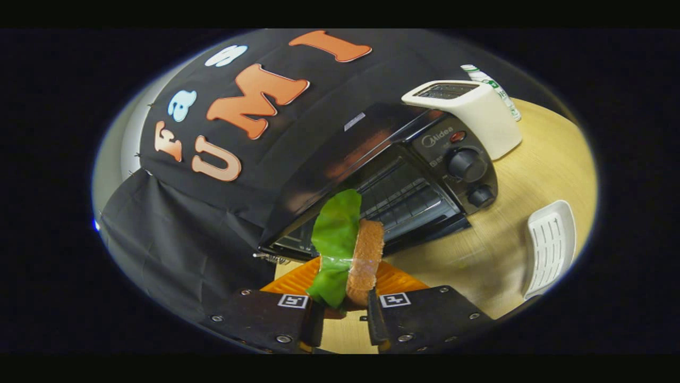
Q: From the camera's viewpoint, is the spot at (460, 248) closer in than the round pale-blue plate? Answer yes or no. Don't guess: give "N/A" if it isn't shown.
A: N/A
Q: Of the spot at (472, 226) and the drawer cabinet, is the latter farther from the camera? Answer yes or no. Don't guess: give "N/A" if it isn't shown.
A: N/A
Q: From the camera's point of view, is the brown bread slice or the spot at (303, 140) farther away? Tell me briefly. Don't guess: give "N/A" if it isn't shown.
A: The spot at (303, 140) is the more distant one.
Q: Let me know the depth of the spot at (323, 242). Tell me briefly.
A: It's roughly 4.2 in from the lens.
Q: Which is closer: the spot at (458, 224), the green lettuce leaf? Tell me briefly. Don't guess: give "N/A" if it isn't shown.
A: The green lettuce leaf sits closer.
